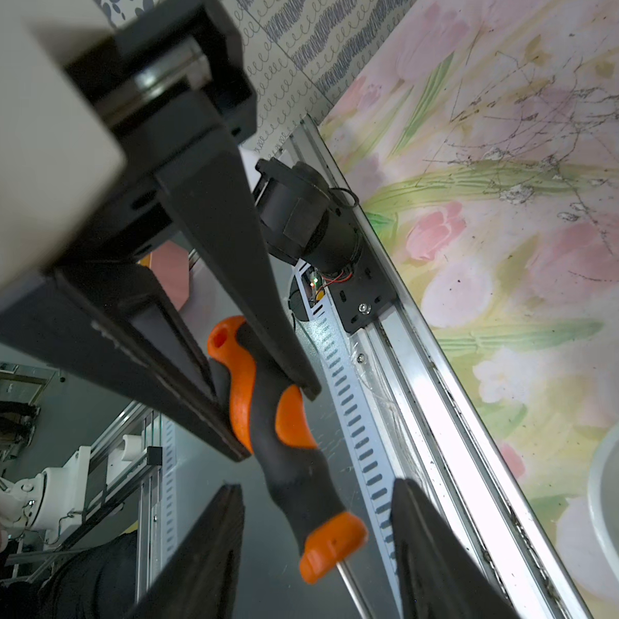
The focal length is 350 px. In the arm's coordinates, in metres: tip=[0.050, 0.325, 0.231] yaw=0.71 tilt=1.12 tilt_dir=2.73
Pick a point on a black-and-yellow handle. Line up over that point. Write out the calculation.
Black-and-yellow handle: pixel (267, 418)
Spot straight below the gripper: (315, 500)
Offset right in the picture ≈ -0.010 m
Offset up in the picture ≈ 0.021 m
Picture right, in the arm's axes = (cos(yaw), sin(yaw)) = (cos(0.71), sin(0.71)) = (0.758, 0.652)
Picture up, in the arm's axes = (-sin(yaw), cos(yaw)) = (-0.652, 0.758)
Move = offset right * picture right + offset up * picture up = -0.010 * (0.758, 0.652) + 0.021 * (-0.652, 0.758) = (-0.021, 0.009) m
New position = tip + move = (0.050, 0.325) + (-0.021, 0.009) = (0.029, 0.334) m
Length of the move = sqrt((-0.021)^2 + 0.009^2) = 0.023 m
Lined up before the move (within 0.02 m)? 0.023 >= 0.02, so no
